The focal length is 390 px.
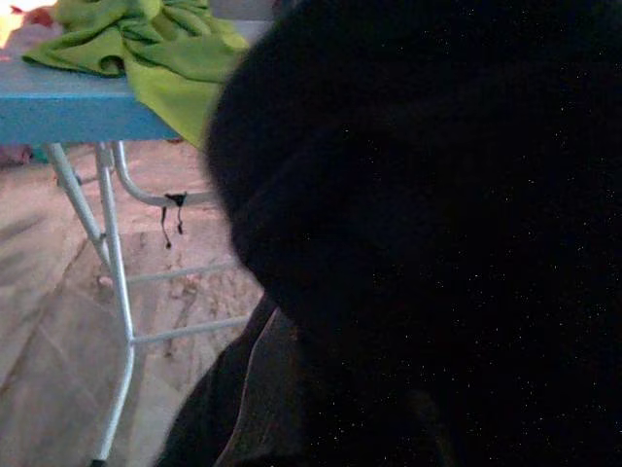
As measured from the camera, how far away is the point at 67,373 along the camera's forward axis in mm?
907

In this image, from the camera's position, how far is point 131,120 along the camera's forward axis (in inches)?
13.60

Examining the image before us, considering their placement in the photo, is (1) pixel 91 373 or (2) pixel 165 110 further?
(1) pixel 91 373

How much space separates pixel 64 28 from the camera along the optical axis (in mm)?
394

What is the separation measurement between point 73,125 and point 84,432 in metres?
0.733

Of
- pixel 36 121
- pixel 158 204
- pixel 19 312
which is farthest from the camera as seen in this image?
pixel 19 312

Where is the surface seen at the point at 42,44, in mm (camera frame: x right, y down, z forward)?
(-255, -173, 371)

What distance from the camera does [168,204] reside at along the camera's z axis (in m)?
0.769

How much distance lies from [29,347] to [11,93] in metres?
0.898

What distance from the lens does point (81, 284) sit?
115.0cm

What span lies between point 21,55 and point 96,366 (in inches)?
30.64

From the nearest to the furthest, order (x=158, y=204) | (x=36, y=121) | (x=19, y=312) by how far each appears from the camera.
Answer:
(x=36, y=121)
(x=158, y=204)
(x=19, y=312)

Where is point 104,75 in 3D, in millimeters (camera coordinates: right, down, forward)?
(-182, -134, 343)

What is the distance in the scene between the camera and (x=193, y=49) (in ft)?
1.189

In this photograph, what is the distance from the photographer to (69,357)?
941 mm

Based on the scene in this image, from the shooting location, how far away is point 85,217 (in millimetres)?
711

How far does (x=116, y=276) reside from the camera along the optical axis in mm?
786

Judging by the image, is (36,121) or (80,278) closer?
(36,121)

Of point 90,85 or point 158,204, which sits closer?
point 90,85

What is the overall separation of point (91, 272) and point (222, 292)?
0.413m

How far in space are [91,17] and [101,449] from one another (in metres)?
0.740

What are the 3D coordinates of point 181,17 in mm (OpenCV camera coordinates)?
(-136, -220, 409)

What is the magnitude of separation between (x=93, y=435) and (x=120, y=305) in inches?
10.59
